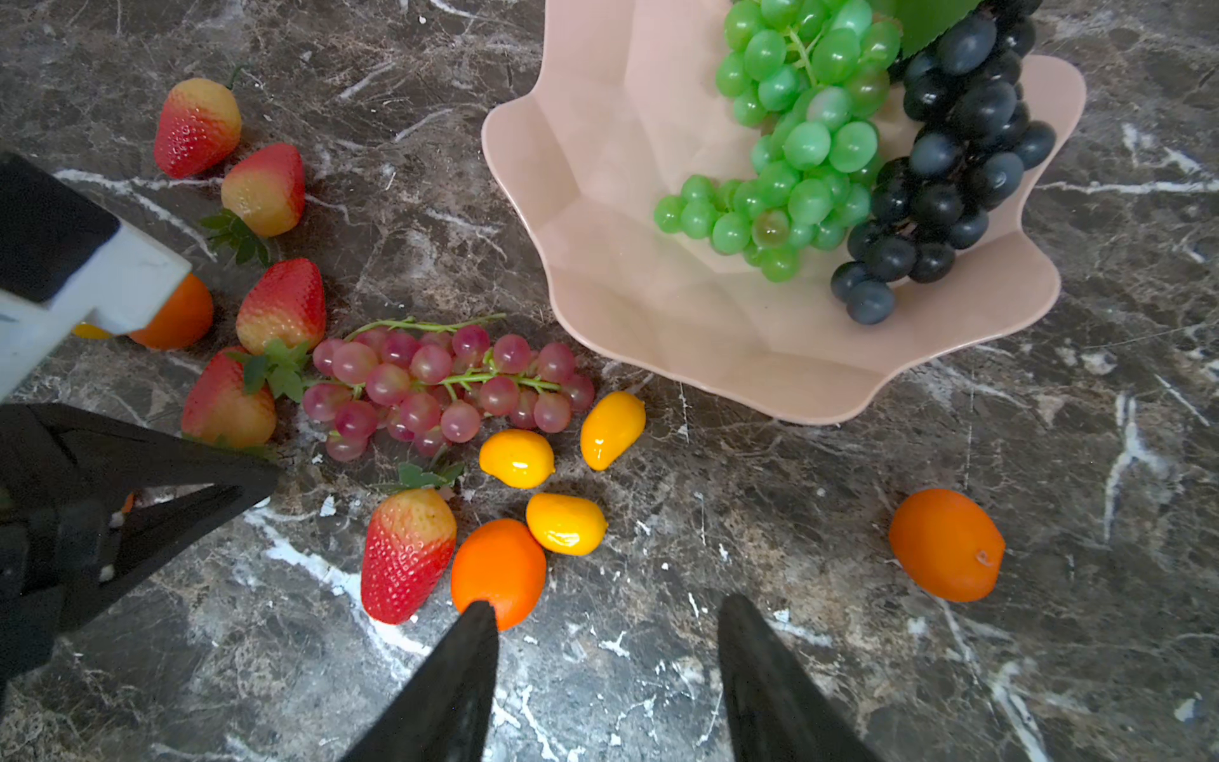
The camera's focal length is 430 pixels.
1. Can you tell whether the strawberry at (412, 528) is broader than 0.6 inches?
Yes
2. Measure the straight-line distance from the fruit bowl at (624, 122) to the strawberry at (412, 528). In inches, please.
About 9 inches
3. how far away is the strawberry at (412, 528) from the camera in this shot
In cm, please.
About 19 centimeters
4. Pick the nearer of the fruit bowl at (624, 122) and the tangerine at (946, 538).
The tangerine
